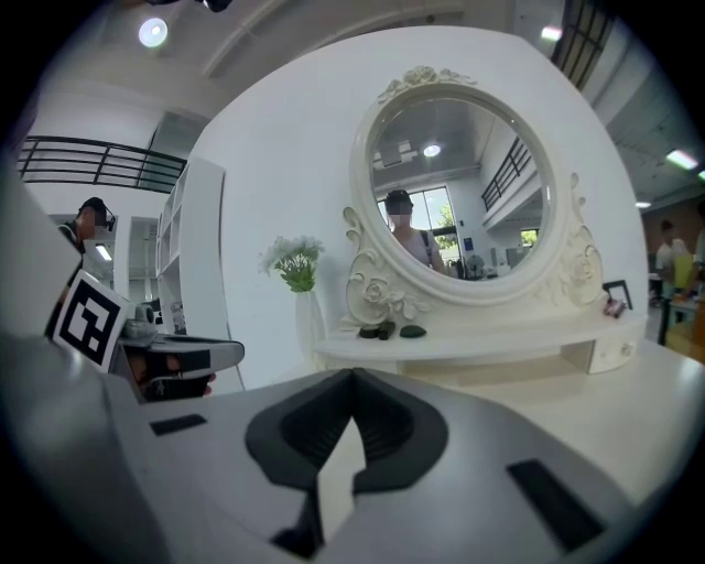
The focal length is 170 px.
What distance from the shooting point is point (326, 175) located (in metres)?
0.485

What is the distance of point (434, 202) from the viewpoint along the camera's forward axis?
0.355m

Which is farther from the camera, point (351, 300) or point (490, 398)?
point (351, 300)

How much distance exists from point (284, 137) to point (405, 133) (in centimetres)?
55.7

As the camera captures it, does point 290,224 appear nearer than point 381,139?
No

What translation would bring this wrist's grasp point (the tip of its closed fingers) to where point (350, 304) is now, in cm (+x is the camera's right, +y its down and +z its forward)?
(0.0, 0.1, 31.5)

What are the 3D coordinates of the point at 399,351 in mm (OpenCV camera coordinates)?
(79, 118, 271)

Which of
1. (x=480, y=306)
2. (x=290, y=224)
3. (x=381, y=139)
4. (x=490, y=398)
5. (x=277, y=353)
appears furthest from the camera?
(x=277, y=353)

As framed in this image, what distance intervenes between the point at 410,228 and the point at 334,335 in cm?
30.8

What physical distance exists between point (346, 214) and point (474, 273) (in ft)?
1.099

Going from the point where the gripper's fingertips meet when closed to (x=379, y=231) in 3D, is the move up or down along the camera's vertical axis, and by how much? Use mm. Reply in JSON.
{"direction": "up", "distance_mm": 172}

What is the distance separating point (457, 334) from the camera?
296 mm

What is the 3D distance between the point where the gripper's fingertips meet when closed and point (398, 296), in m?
0.289

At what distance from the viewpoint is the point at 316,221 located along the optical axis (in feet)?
1.680

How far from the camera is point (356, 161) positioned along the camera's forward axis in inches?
15.12

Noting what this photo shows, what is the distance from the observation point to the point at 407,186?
37.6cm

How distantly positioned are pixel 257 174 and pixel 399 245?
2.596 ft

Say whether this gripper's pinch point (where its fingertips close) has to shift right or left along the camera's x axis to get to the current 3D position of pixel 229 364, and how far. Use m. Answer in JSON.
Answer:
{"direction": "left", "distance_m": 0.115}

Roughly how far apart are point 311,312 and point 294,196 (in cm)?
43.6

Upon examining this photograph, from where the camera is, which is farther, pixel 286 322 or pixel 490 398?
pixel 286 322

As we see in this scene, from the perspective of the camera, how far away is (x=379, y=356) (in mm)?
269

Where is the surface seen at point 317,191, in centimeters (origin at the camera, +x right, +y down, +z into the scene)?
(-11.9, -30.6, 50.4)

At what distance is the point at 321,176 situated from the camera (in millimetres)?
495

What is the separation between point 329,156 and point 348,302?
0.479 meters

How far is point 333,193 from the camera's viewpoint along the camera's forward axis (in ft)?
1.570

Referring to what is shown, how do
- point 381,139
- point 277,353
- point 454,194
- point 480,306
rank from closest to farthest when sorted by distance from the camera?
point 480,306, point 454,194, point 381,139, point 277,353

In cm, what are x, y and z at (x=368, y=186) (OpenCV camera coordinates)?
(3.7, -24.1, 38.0)
